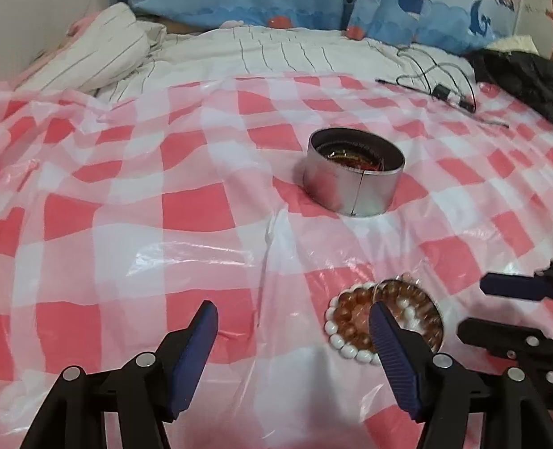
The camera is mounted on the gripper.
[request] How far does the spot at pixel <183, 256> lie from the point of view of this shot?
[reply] I'd say 0.184 metres.
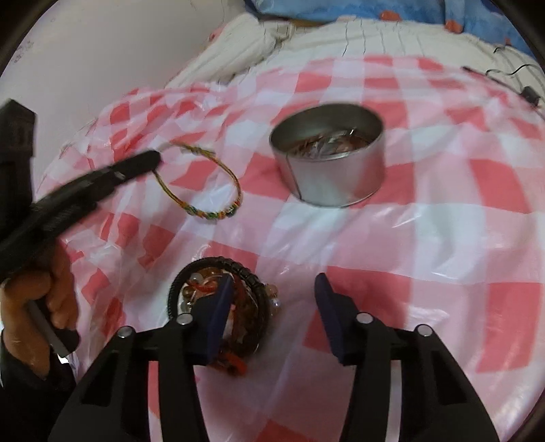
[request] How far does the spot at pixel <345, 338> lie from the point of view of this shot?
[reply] I'd say 0.069 metres.
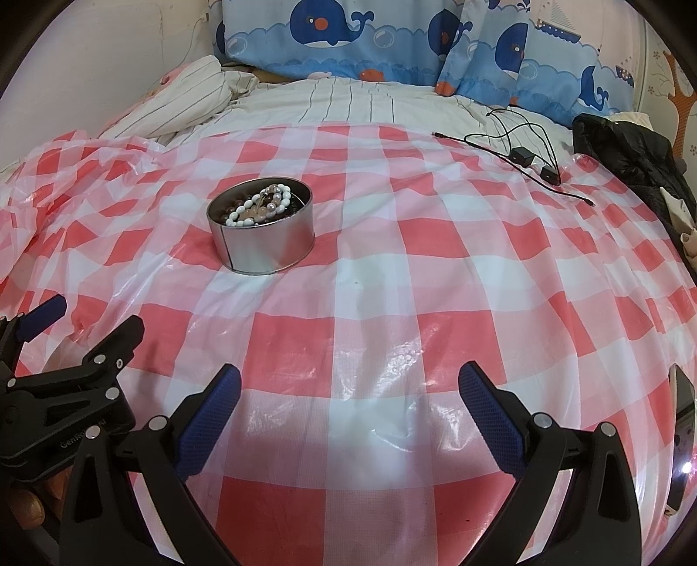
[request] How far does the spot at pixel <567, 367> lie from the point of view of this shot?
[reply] I'd say 0.132 metres.
